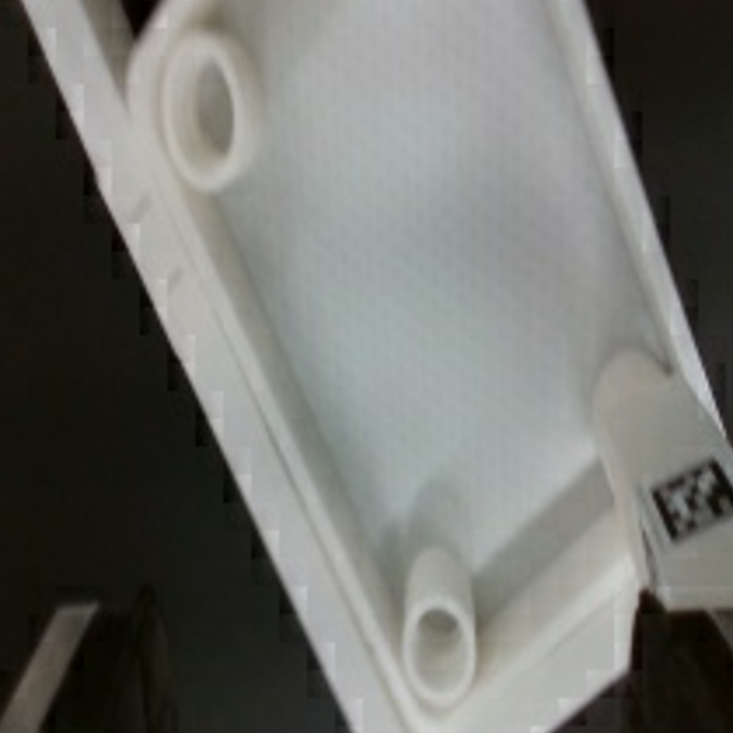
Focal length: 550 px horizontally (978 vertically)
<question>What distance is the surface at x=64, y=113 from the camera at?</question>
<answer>25.3 cm.</answer>
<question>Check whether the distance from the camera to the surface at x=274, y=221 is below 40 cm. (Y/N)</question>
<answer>Y.</answer>
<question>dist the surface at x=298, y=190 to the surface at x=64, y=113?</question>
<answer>11.0 cm.</answer>
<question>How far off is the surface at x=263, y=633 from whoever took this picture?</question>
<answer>29.5 cm.</answer>
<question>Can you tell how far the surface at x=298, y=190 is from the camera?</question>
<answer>24.5 cm.</answer>
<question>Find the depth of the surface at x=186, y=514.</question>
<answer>28.6 cm.</answer>
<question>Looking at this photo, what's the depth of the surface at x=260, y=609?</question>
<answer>29.2 cm.</answer>
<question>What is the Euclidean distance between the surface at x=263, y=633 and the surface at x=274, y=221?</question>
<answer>12.6 cm.</answer>
